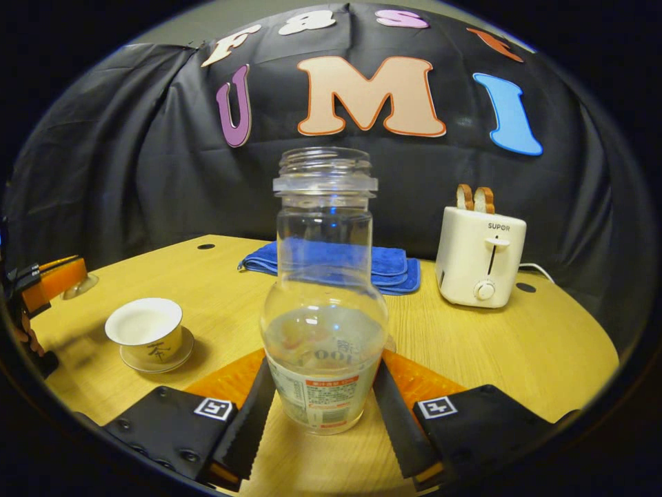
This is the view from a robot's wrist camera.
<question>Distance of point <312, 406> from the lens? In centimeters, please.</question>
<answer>about 7.8 centimeters</answer>
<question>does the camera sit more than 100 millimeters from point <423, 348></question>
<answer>yes</answer>
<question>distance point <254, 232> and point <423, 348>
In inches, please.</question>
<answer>about 24.8 inches</answer>
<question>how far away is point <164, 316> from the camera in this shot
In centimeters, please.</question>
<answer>about 16.4 centimeters</answer>
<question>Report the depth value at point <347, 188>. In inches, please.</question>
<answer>about 3.0 inches</answer>
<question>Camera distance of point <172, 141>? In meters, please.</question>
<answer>about 0.641 meters</answer>
